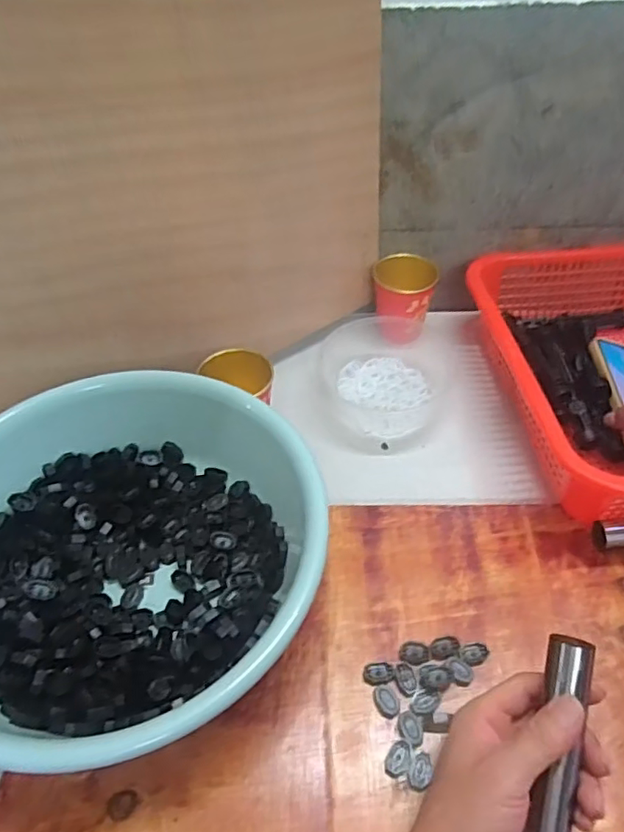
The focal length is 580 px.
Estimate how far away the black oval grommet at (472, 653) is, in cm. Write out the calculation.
Edge pixels: (459, 654), (489, 654)
Actual size ~ 2.2 cm
Apparent size = 489 - 459 = 30 px
Depth = focal length * actual size / apparent size = 580 * 2.2 / 30 = 42.5 cm
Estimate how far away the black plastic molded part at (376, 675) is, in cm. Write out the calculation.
Edge pixels: (362, 674), (394, 674)
Actual size ~ 2.4 cm
Apparent size = 394 - 362 = 32 px
Depth = focal length * actual size / apparent size = 580 * 2.4 / 32 = 43.5 cm
